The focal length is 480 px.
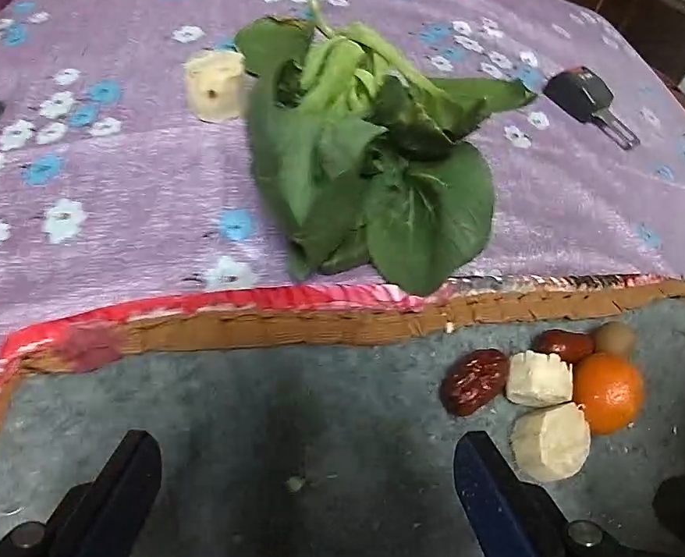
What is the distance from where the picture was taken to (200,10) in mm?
334

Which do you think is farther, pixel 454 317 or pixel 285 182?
pixel 454 317

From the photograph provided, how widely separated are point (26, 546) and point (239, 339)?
0.115m

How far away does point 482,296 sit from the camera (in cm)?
20.3

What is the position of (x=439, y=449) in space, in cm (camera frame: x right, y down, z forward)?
(3.7, 6.3, 16.7)

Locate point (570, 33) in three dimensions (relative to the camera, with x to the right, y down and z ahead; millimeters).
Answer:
(249, -267, 430)

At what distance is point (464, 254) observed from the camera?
18.6cm

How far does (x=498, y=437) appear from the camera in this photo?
173 millimetres

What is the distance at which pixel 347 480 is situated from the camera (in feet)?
0.511

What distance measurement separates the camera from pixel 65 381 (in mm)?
150

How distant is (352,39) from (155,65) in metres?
0.130

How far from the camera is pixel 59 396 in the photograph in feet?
0.480

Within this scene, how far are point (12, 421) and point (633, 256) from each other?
0.327 m

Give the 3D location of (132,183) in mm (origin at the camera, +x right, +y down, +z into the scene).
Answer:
(-103, -48, 220)

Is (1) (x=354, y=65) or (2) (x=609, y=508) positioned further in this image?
(1) (x=354, y=65)

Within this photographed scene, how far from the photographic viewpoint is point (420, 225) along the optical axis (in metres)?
0.199

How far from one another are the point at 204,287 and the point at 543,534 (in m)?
0.159

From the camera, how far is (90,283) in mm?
181

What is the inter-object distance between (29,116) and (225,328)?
203 mm

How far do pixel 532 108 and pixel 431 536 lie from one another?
0.303 m

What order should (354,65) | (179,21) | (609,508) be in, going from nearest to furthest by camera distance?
(609,508) → (354,65) → (179,21)

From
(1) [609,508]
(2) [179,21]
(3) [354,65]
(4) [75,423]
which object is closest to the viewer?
(4) [75,423]

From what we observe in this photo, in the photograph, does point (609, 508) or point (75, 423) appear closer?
point (75, 423)
